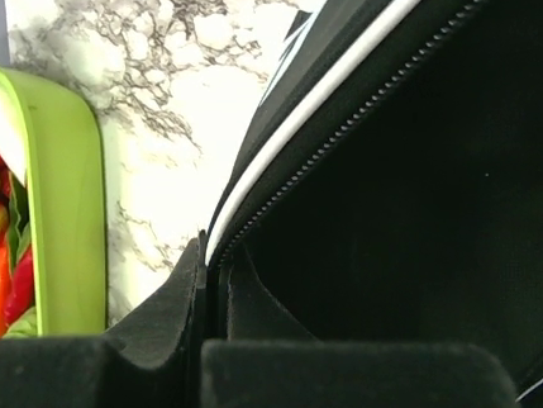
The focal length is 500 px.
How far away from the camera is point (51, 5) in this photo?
1.581ft

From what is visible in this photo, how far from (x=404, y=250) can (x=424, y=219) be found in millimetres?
18

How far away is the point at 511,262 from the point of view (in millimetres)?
212

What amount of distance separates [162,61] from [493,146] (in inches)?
10.05

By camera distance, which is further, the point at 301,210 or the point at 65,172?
the point at 65,172

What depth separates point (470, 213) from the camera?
0.22 metres

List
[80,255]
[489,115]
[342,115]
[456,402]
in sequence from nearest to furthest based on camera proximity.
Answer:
[456,402] < [342,115] < [489,115] < [80,255]

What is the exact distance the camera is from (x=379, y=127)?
216 mm

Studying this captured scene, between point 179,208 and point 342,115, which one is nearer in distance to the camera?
point 342,115

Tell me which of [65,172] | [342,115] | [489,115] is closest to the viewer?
[342,115]

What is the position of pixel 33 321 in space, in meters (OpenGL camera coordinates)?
(-0.235, -0.116, -0.479)

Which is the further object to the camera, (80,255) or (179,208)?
(80,255)

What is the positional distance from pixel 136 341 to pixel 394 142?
0.17m

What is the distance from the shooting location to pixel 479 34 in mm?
188

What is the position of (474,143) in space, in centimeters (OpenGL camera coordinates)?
(8.2, 2.5, -20.6)

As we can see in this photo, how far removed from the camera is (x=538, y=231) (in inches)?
8.03

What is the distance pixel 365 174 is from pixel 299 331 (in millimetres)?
155

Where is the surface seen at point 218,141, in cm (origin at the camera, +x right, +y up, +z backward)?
(-3.7, 4.4, -34.3)

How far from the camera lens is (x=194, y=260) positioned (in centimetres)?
12.2

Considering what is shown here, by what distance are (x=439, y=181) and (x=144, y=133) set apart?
0.26 metres

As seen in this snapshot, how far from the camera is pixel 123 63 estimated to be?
41.0 centimetres

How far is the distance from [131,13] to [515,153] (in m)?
0.31

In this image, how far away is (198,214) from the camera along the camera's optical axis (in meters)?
0.37
